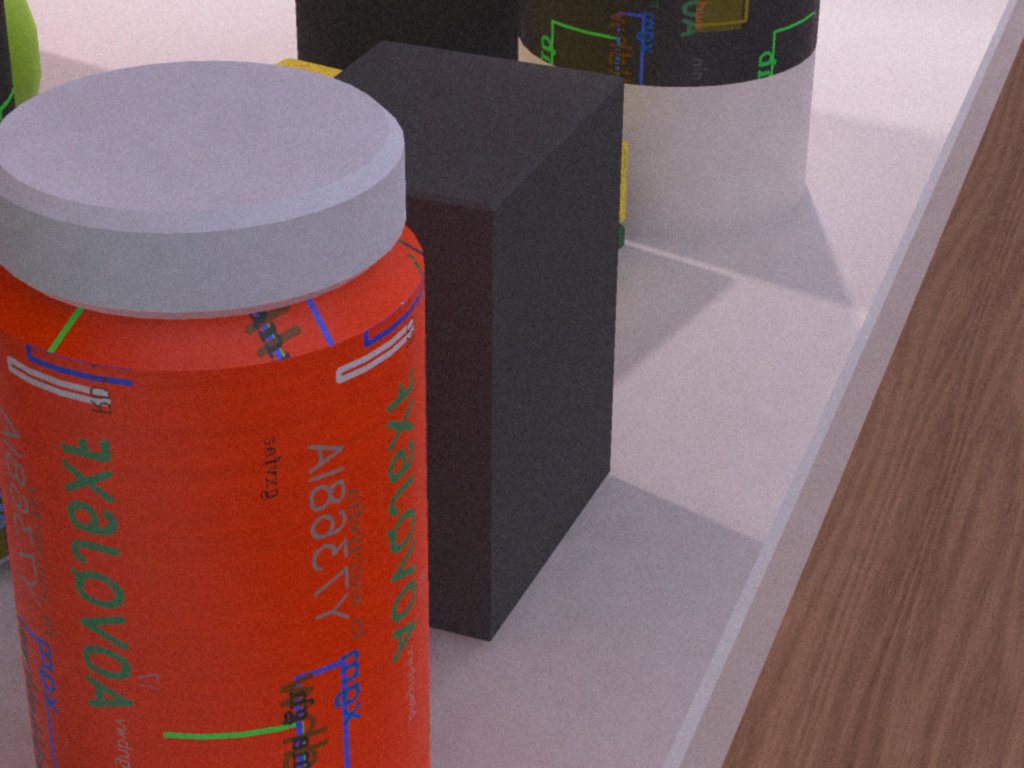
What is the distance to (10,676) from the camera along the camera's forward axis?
1.229 ft

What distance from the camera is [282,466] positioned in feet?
0.922

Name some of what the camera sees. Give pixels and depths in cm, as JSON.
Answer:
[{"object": "jar", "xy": [214, 422], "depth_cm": 27.5}]

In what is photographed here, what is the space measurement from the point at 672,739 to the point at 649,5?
207 millimetres

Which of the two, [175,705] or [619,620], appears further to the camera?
[619,620]

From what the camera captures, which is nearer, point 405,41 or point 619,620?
point 619,620

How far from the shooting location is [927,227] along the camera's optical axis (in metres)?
0.567

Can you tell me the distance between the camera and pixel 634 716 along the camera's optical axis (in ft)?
1.202

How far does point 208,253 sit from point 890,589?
1.611 m

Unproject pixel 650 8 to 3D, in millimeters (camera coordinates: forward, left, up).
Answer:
(505, -33, 88)

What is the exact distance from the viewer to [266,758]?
303 mm

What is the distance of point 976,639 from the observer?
176.3cm

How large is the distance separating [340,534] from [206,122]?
0.193ft

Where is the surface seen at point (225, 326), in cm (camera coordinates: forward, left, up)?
(27.3, 3.6, 0.7)

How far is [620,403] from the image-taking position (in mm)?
461

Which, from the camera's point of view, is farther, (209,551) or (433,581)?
(433,581)

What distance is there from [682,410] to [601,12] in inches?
4.27

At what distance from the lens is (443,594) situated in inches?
15.07
